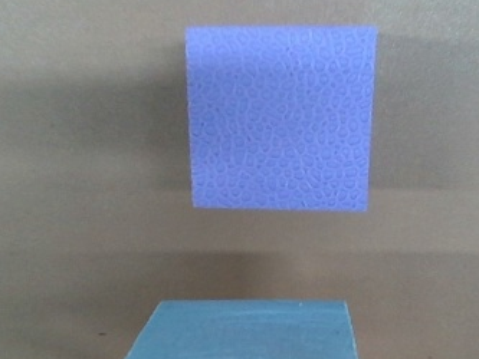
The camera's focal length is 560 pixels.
Set the gripper width for the purple block: how wide is it? Use cm. Digits only. 6.0
